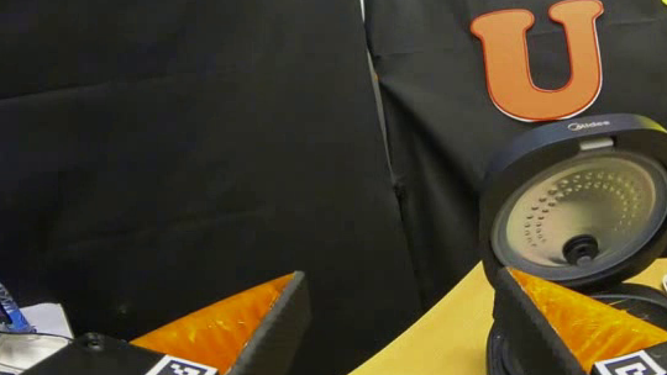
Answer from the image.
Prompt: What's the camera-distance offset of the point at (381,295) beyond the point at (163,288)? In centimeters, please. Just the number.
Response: 32.6

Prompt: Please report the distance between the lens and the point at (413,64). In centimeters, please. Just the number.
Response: 96.1

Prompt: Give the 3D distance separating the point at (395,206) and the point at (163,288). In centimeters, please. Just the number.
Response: 65.9

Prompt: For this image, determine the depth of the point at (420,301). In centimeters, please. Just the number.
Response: 118.6

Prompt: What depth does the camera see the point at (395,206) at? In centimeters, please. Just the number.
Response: 109.9

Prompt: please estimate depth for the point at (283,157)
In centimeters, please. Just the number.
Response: 89.8

